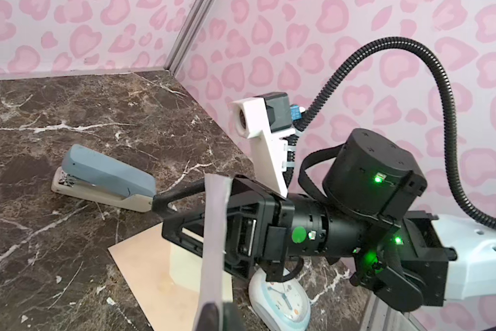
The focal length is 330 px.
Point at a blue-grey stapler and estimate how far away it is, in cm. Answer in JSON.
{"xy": [93, 176], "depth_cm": 47.4}
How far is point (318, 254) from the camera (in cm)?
31.3
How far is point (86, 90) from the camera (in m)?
0.677
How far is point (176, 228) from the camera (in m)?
0.266
